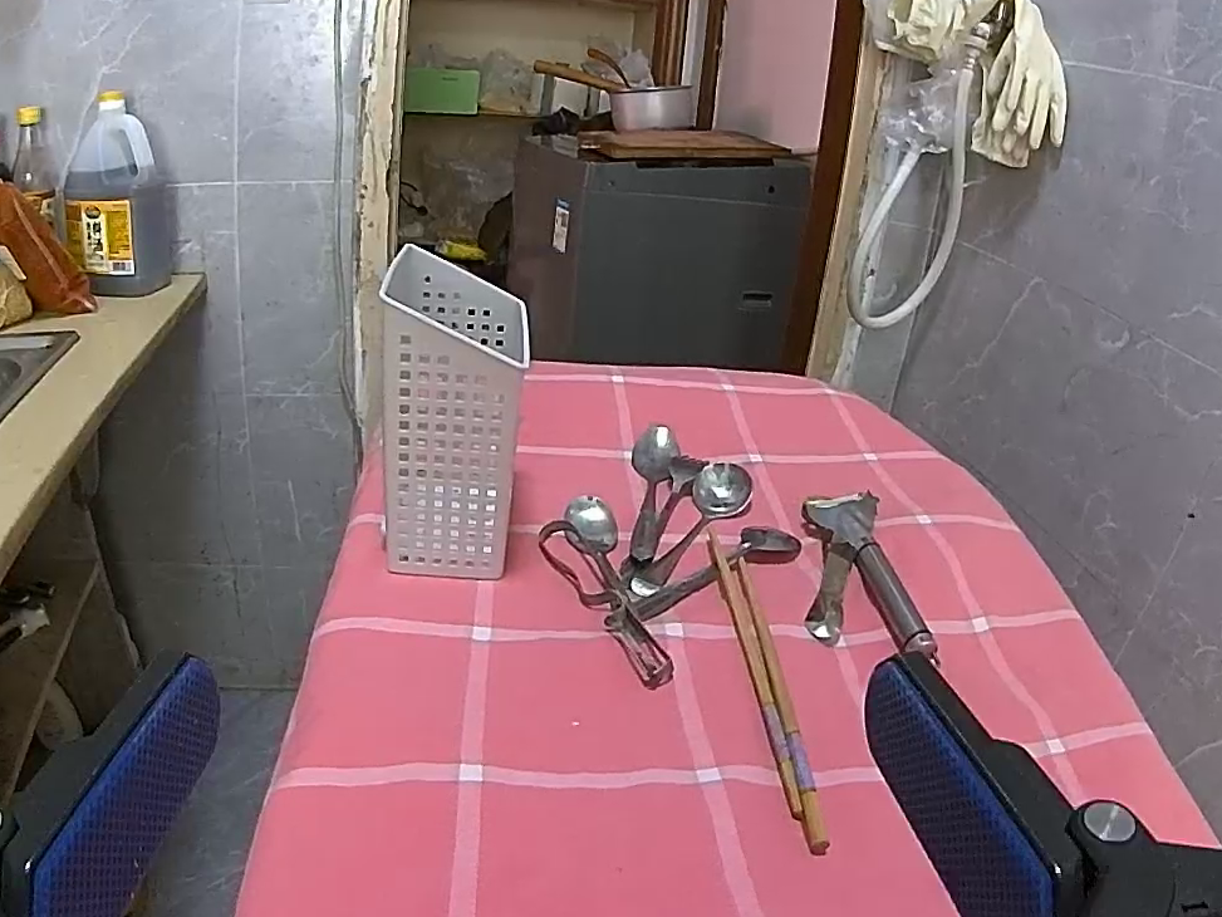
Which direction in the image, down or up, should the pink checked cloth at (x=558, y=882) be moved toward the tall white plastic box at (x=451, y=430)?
up
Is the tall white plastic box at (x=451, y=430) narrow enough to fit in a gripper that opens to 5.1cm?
no
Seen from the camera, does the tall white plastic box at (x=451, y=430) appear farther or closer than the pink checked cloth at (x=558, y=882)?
farther
